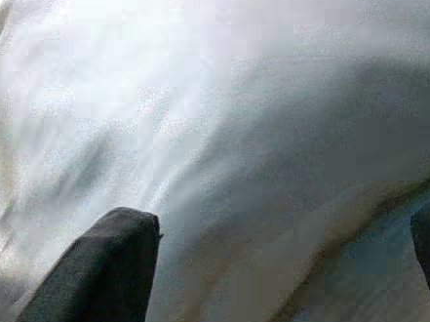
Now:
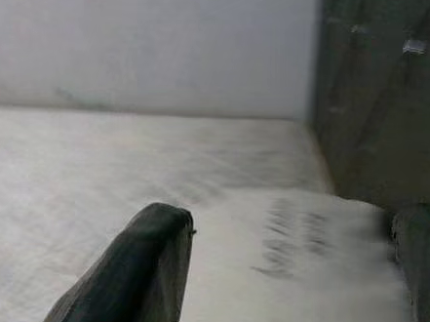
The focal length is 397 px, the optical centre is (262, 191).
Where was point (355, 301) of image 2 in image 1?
out of view
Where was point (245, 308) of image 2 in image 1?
out of view
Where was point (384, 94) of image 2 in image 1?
out of view
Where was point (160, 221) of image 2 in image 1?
on the gripper
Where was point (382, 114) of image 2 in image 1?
out of view
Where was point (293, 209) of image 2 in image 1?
out of view
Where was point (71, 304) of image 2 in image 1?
on the gripper
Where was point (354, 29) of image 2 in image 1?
out of view
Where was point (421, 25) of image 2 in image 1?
out of view
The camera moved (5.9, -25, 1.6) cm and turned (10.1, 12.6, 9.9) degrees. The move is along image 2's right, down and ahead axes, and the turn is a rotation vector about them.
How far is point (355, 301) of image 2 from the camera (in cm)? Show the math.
Same point in image 1: out of view, so can't triangulate
Depth by eye ≈ 33.7 cm
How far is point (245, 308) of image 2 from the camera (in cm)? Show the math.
Same point in image 1: out of view, so can't triangulate
Depth by eye ≈ 33.1 cm
